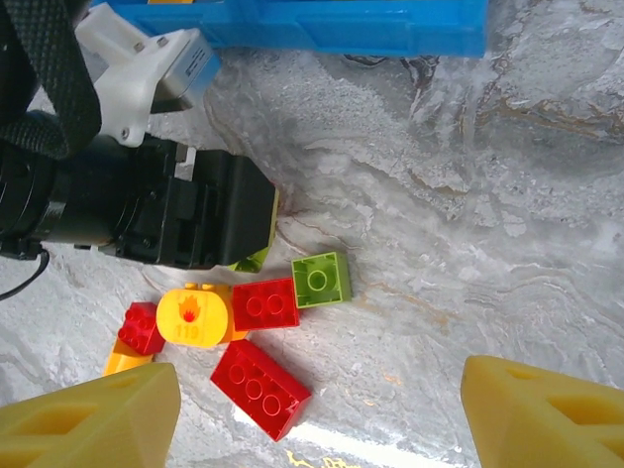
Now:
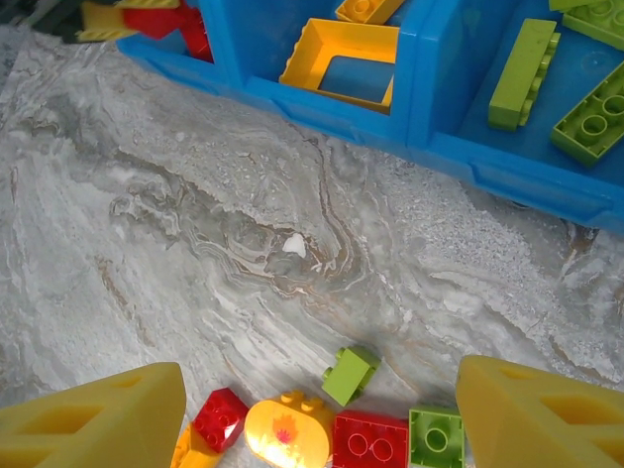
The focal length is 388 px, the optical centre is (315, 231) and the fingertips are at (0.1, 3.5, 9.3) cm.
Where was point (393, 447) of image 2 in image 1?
[284, 299]
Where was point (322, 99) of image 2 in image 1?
[176, 7]
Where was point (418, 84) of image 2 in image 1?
out of view
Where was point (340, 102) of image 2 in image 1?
[189, 3]
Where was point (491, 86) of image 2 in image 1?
out of view
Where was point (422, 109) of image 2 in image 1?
out of view
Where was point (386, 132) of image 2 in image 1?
[227, 15]
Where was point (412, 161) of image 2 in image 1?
[267, 45]
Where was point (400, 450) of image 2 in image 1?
[289, 299]
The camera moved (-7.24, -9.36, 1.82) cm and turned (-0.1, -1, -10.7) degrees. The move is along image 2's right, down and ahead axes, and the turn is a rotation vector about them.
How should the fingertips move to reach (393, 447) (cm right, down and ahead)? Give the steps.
Match in image 1: (284, 299)
Lens distortion: small
With the camera's turn undone = (284, 299) rotated by (0.1, 1, 10.7) degrees = (279, 292)
Disparity in y = 292 - 447 = -155 px
Pixels from centre = 292 - 231 = 61 px
Depth = (focal length · move down - pixels from centre · move ahead) / disparity = (388 · (-9.36) - 61 · 1.82) / (-155) = (-3631.68 - 111.02) / (-155) = -3742.7 / (-155) = 24.1 cm
Right of the camera ≈ 4.9 cm
Down from the camera ≈ 13.6 cm
Offset = (right, down, depth) - fingertips = (4.9, 13.6, 24.1) - (0.1, 3.5, 9.3) = (4.8, 10.1, 14.8) cm
Between the fingers? no
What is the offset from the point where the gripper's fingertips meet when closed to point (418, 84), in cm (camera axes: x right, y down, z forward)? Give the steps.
Match in image 1: out of view, so can't triangulate
Depth ≈ 20.8 cm
Right of the camera = (x - centre x) · depth / focal length = (418 - 315) · 20.8 / 388 = 5.5 cm
Down from the camera = (y - centre y) · depth / focal length = (84 - 231) · 20.8 / 388 = -7.9 cm
Offset = (right, down, depth) - fingertips = (5.5, -7.9, 20.8) - (0.1, 3.5, 9.3) = (5.4, -11.4, 11.5) cm
Between the fingers? no
